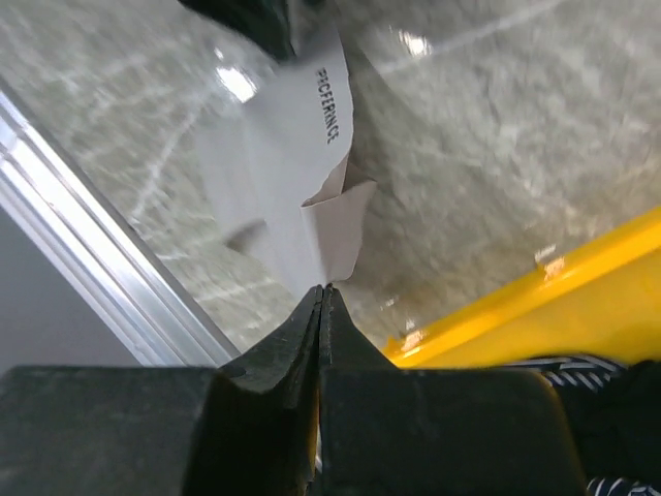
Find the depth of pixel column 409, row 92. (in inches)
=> 11.4
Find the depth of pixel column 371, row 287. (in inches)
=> 13.1
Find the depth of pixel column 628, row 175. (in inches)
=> 10.7
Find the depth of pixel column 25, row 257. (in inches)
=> 15.9
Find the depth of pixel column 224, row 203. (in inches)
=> 13.4
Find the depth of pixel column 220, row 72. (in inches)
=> 12.4
